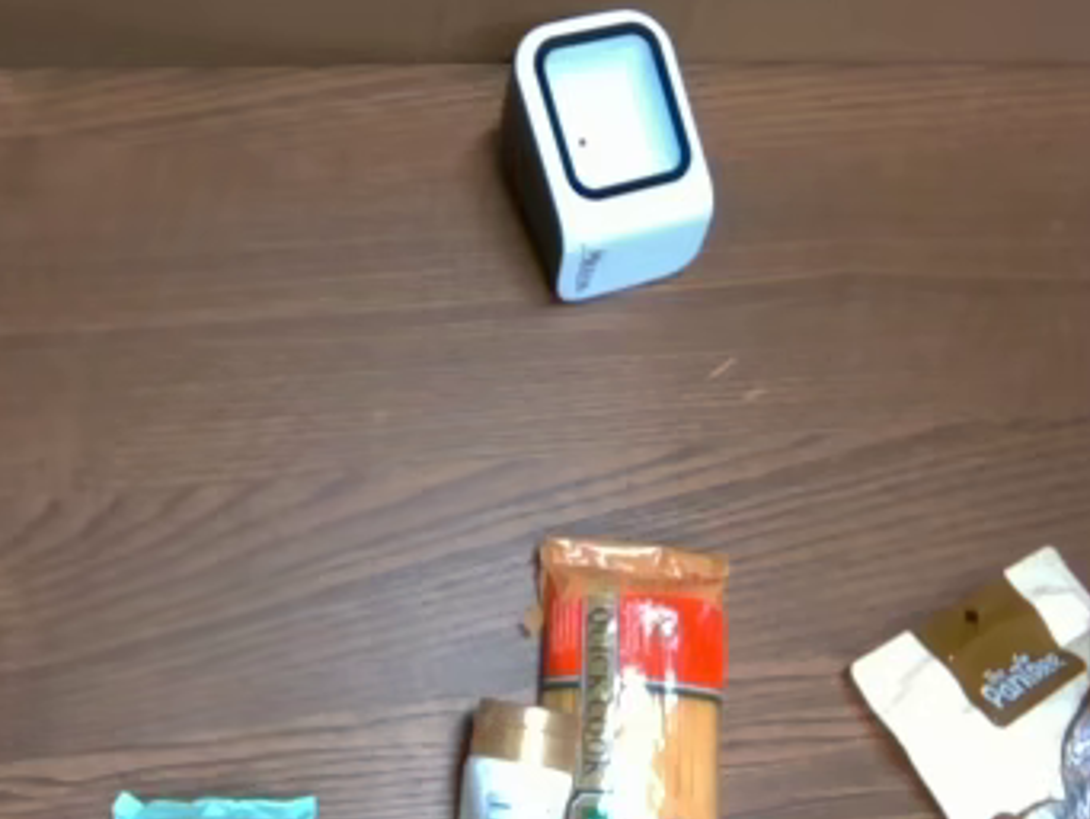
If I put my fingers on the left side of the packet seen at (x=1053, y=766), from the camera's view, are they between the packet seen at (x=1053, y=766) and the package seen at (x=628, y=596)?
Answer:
yes
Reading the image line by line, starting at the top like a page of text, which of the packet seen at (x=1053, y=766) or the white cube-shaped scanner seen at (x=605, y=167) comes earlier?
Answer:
the white cube-shaped scanner
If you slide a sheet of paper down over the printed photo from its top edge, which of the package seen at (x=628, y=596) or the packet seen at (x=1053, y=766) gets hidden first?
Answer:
the package
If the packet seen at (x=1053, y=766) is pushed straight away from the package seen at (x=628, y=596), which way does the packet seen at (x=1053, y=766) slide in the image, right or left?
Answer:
right
